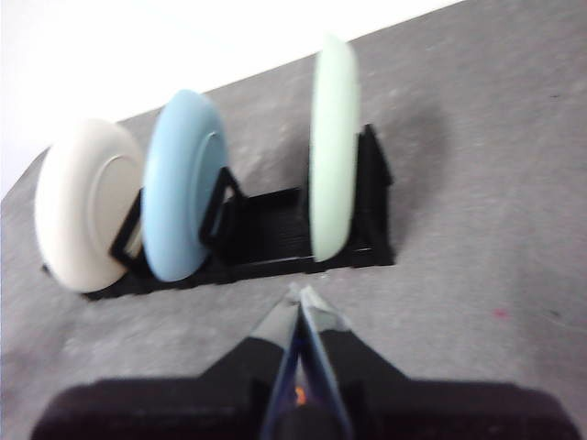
Prompt: How far apart are the fingertips and the blue plate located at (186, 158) (centimetres)? Roughly is fine.
Response: 25 centimeters

